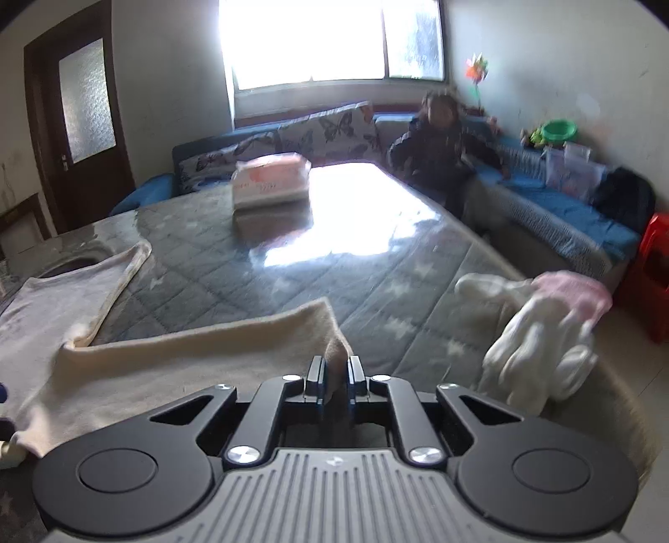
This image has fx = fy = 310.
Input: Estimate how far from the lens the spot seen at (336, 350) is.
Output: about 15.8 cm
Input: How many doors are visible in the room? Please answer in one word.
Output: One
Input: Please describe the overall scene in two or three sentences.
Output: A black and grey gripper is positioned over a table with a grey, patterned quilted covering, on which fabric items and a pack are resting. Behind the table, a person in dark clothing sits on a sofa with blue coverings. A bright window and a dark-framed door are visible in the background.
Input: how far is the blue sofa seen at (577, 216) from point (287, 353) in real life
Output: about 158.7 cm
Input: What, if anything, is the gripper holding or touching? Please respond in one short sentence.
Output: The gripper is holding the edge of a beige cloth item.
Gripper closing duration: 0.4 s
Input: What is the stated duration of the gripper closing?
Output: 0.4 s
Input: How far away from the viewer does point (301, 343) sit?
Output: about 19.4 cm
Input: Estimate how far from the lens the blue sofa seen at (577, 216) is.
Output: about 113.7 cm
